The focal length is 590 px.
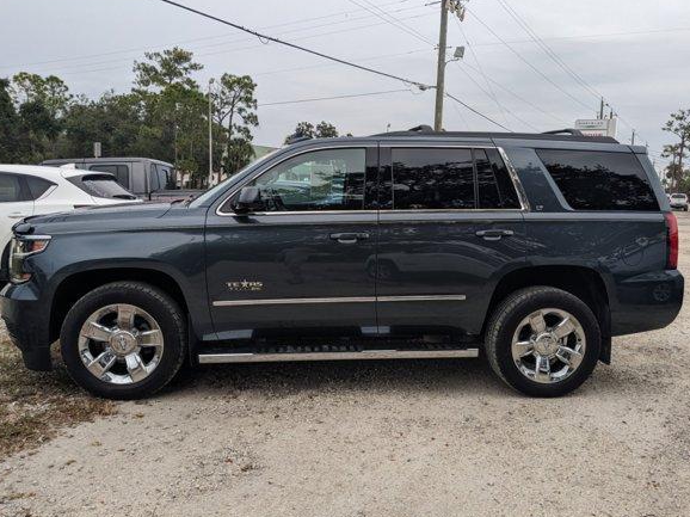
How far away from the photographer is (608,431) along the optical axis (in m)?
3.80

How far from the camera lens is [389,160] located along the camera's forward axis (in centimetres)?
436

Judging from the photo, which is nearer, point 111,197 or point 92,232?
point 92,232

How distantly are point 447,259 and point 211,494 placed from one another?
2.21 m

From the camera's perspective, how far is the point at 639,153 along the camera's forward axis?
4.54 m

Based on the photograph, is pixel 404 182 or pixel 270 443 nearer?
pixel 270 443

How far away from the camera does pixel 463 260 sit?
4.26 metres

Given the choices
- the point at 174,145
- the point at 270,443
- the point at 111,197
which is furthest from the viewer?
the point at 174,145

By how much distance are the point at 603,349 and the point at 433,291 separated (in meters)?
1.44

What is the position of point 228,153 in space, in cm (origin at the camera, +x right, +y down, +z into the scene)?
(-1035, -935, 5290)

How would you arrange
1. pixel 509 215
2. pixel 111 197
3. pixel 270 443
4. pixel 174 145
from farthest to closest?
1. pixel 174 145
2. pixel 111 197
3. pixel 509 215
4. pixel 270 443

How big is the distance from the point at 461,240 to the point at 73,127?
57719mm

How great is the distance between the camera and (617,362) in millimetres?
5281

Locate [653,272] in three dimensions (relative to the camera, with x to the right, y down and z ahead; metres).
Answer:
(2.28, 0.11, 4.35)

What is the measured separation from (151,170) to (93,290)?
935 cm

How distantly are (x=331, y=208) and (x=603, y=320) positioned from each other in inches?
87.6

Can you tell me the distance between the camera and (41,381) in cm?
458

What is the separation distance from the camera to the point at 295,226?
13.7 feet

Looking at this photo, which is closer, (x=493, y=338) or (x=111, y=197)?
(x=493, y=338)

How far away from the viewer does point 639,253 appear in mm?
4344

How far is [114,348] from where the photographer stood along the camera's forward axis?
13.7 feet

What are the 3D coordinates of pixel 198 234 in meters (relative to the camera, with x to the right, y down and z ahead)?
(-1.02, -0.17, 4.15)

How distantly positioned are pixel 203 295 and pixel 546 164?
2.70 meters
